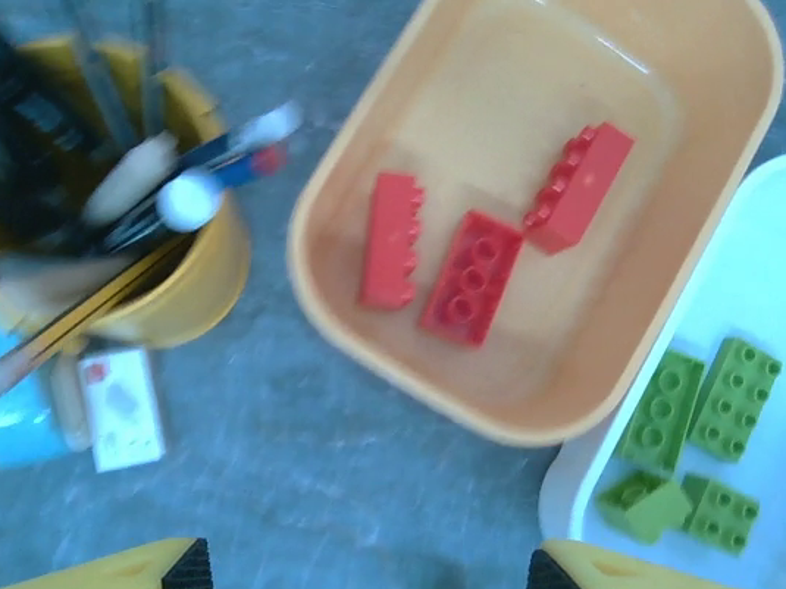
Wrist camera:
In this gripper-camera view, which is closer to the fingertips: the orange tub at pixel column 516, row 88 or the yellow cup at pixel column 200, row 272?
the yellow cup
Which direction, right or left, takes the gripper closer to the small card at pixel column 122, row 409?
left
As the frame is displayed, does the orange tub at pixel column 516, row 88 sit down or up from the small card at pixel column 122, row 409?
up
